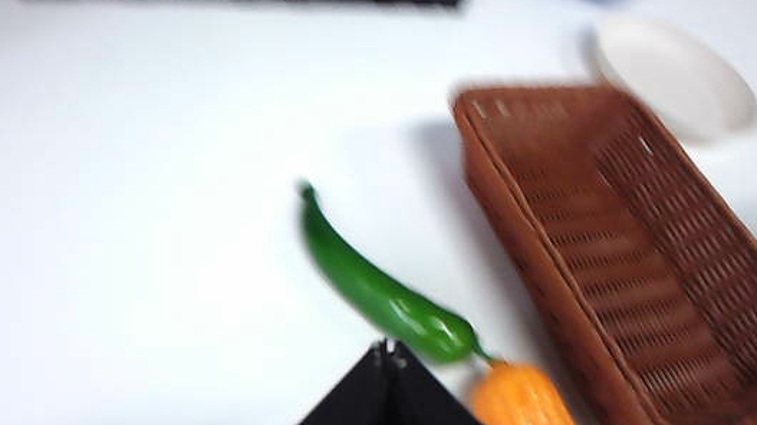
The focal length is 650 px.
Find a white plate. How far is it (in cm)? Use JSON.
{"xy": [678, 72], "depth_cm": 73.3}
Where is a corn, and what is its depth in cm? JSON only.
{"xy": [536, 417], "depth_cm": 33.3}
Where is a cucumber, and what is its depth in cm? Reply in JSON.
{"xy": [379, 280], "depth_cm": 39.0}
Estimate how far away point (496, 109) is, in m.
0.490
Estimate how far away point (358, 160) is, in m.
0.484
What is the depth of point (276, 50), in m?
0.530
